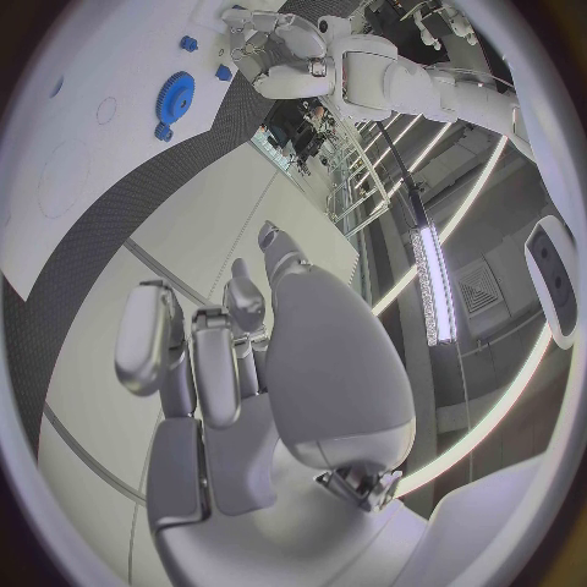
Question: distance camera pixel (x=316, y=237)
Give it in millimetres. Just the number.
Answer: 1374

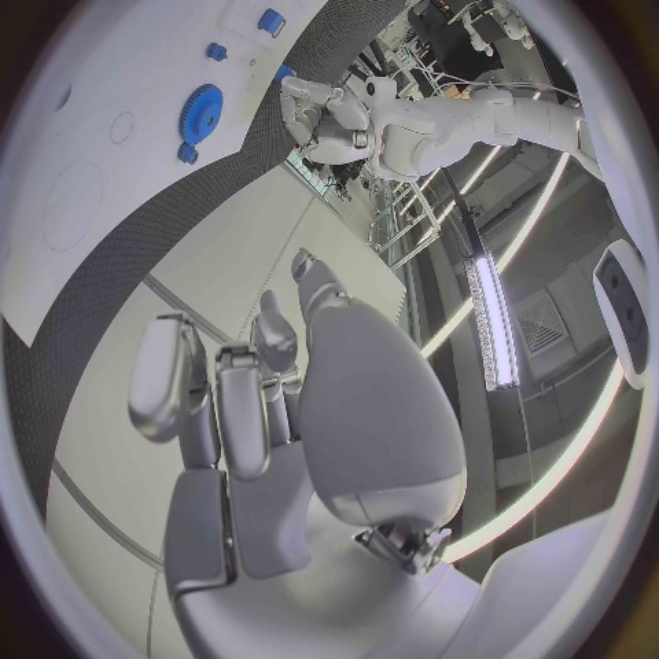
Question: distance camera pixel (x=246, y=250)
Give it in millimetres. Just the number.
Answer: 1093

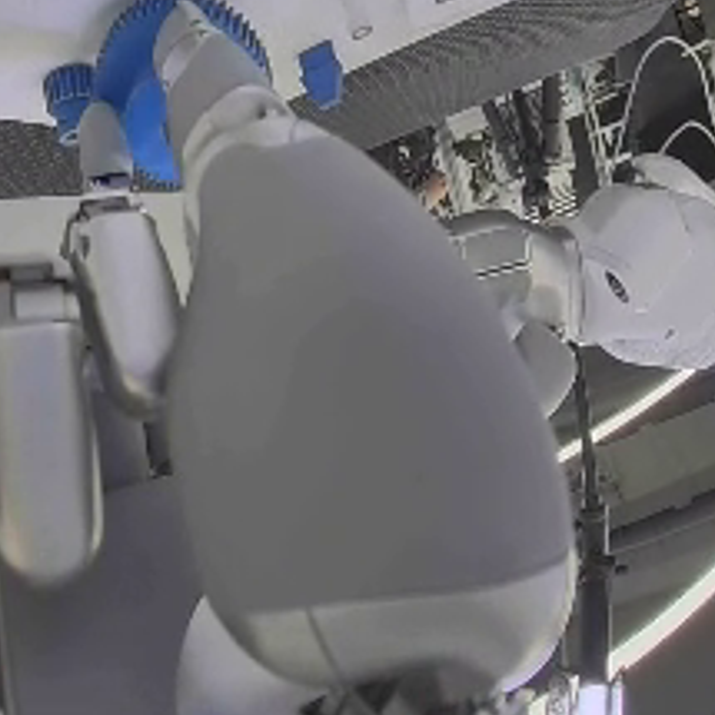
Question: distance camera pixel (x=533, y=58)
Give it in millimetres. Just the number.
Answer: 420

